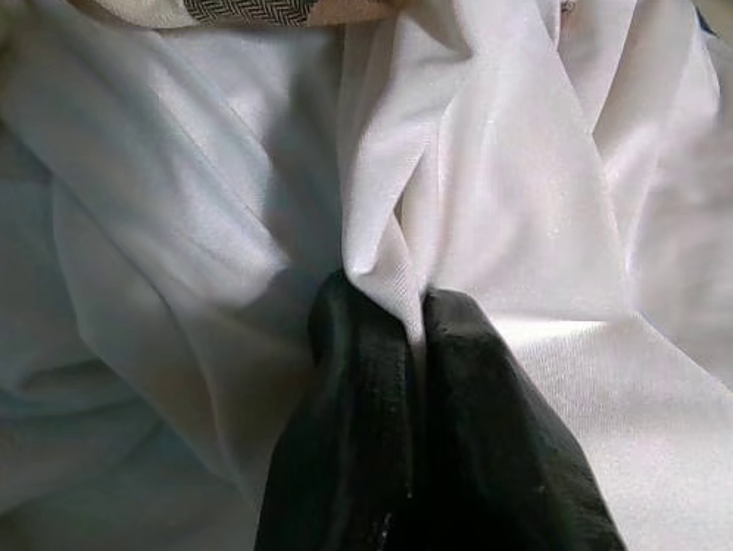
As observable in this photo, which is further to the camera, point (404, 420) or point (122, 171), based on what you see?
point (122, 171)

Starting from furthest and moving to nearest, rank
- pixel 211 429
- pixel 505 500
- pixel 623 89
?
pixel 623 89 → pixel 211 429 → pixel 505 500

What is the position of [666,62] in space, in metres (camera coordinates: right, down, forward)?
(0.071, -0.050, 0.139)

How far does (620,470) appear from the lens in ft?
0.317

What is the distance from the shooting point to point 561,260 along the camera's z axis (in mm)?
108

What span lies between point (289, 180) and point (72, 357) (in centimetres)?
4.4

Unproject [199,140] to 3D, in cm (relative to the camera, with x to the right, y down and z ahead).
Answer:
(-2.7, -2.2, 9.5)

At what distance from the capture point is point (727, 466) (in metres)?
0.102

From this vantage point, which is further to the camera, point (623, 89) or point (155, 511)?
point (623, 89)

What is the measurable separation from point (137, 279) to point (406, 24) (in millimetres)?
55

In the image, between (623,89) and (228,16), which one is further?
(623,89)

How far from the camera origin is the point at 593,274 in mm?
110

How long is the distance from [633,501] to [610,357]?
0.077 ft

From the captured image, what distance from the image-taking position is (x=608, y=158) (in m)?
0.124

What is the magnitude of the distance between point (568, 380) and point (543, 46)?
59mm

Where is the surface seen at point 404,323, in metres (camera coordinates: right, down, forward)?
(0.005, 0.006, 0.080)

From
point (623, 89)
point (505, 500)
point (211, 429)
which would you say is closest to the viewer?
point (505, 500)

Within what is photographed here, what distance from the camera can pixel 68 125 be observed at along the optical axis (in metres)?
0.095

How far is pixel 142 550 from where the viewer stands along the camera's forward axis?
96 millimetres

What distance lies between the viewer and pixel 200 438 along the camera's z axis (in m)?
0.089

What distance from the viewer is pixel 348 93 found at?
9.4 cm

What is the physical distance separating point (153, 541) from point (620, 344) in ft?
0.281
